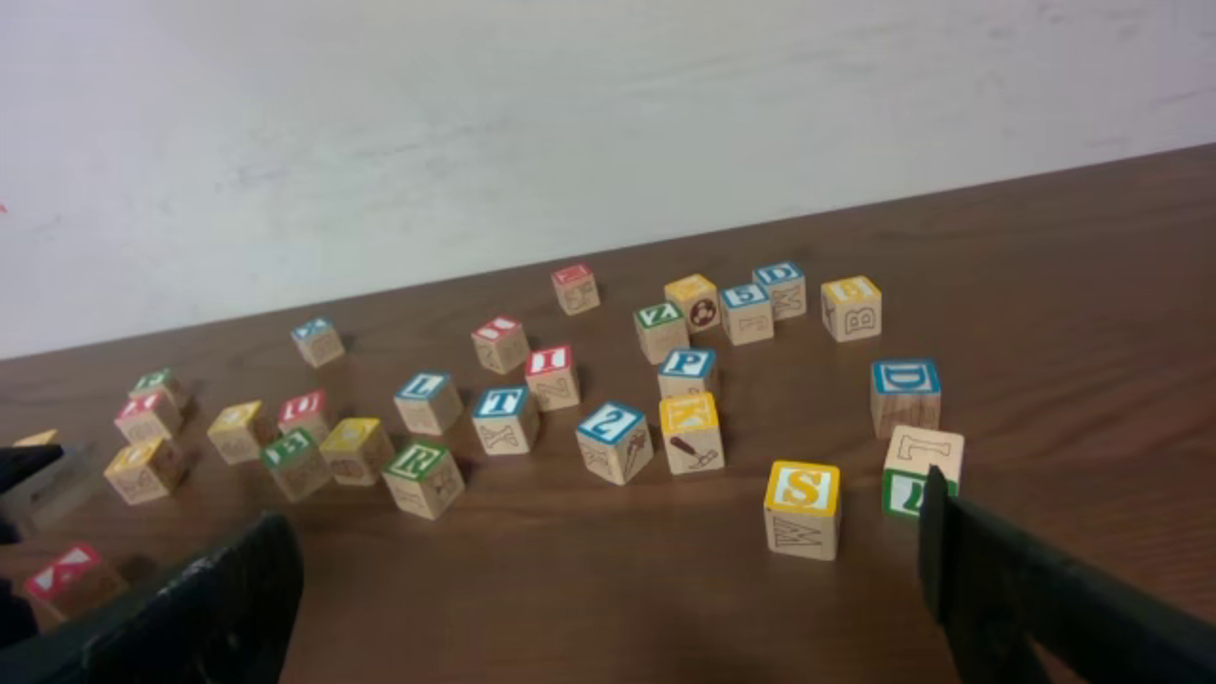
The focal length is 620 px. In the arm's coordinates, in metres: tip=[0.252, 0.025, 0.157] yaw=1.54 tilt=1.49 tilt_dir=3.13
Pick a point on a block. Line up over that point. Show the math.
Block: pixel (804, 483)
Going straight down, the gripper lands: below the picture
Error right in the picture ≈ 0.063 m
Error up in the picture ≈ 0.146 m
Picture right, in the arm's axes = (cos(yaw), sin(yaw)) = (cos(1.54), sin(1.54)) = (0.031, 1.000)
Picture up, in the arm's axes = (-sin(yaw), cos(yaw)) = (-1.000, 0.031)
Move = error right × picture right + error up × picture up = 0.063 × (0.031, 1.000) + 0.146 × (-1.000, 0.031) = (-0.144, 0.068) m
Target = tip + move = (0.252, 0.025) + (-0.144, 0.068) = (0.108, 0.093) m
Distance to move = √((-0.144)² + 0.068²) = 0.159 m
Lined up before moving (within 0.02 m)? 0.159 ≥ 0.02, so no
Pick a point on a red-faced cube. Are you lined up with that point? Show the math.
Red-faced cube: pixel (551, 377)
Going straight down, the gripper lands: below the picture
Error right in the picture ≈ -0.065 m
Error up in the picture ≈ 0.273 m
Picture right, in the arm's axes = (cos(yaw), sin(yaw)) = (cos(1.54), sin(1.54)) = (0.031, 1.000)
Picture up, in the arm's axes = (-sin(yaw), cos(yaw)) = (-1.000, 0.031)
Move = error right × picture right + error up × picture up = -0.065 × (0.031, 1.000) + 0.273 × (-1.000, 0.031) = (-0.275, -0.057) m
Target = tip + move = (0.252, 0.025) + (-0.275, -0.057) = (-0.023, -0.032) m
Distance to move = √((-0.275)² + (-0.057)²) = 0.281 m
Lined up (within 0.02 m)? 0.281 ≥ 0.02, so no
